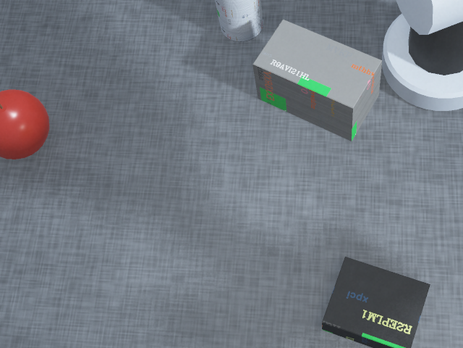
1. Looking at this photo, what's the depth of the box located at [375, 306]?
778 mm.
2. From this vantage point, how far off is the point at [415, 322]?
767 mm.
3. Looking at this photo, what's the depth of the point at [51, 85]?
974 mm.
4. camera to the point at [70, 41] distance pls
1000 mm.
5. How far back from the lens is the point at [58, 10]?
1025 mm.
6. From this vantage point, how far off is the point at [315, 67]?
856 mm.
